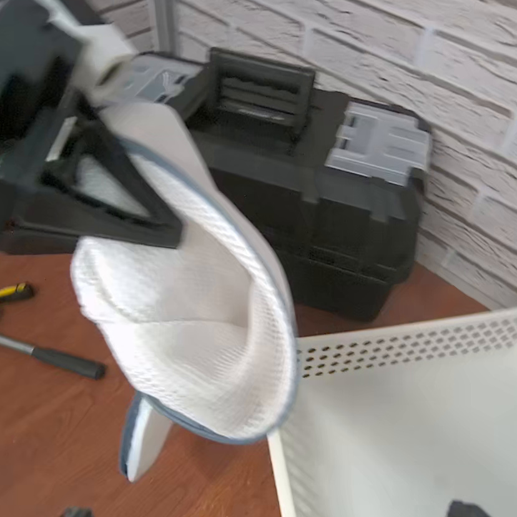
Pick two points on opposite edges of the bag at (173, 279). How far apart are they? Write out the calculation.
Real size ≈ 10.0 cm
Endpoints: (79, 304), (274, 253)
Apparent size = √((274 - 79)² + (304 - 253)²) = 202 px
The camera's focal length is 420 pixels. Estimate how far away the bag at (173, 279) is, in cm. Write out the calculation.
Distance from the camera = focal length · real size / apparent size = 420 · 10.0 / 202 = 20.8 cm
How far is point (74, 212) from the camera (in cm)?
18.3
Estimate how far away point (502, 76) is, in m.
0.459
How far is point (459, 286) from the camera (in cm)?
62.7
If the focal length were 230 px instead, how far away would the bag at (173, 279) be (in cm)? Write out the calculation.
Distance from the camera = focal length · real size / apparent size = 230 · 10.0 / 202 = 11.4 cm
